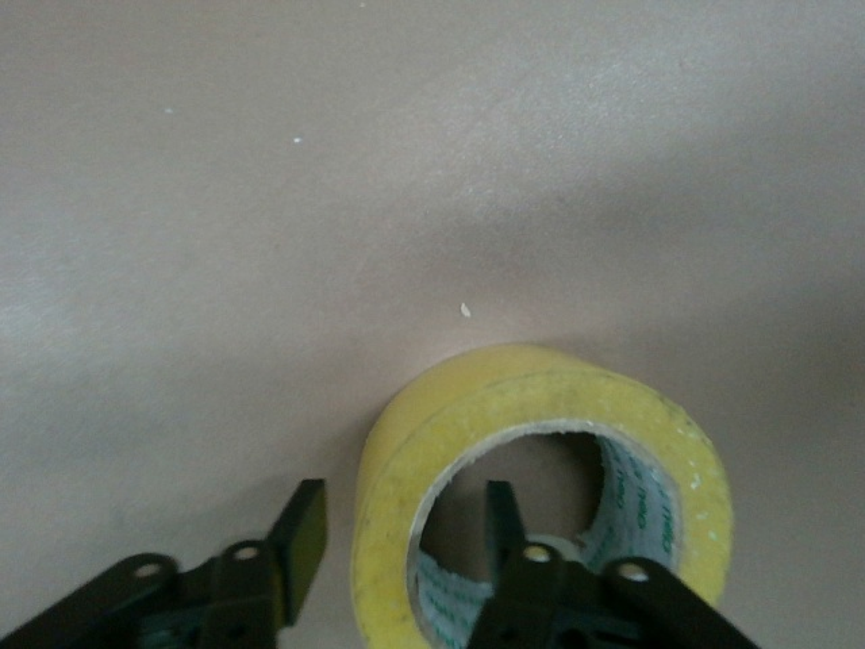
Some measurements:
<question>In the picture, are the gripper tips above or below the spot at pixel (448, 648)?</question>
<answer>above</answer>
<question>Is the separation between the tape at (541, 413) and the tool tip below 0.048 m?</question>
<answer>no</answer>
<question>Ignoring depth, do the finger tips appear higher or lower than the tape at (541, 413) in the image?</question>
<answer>lower</answer>
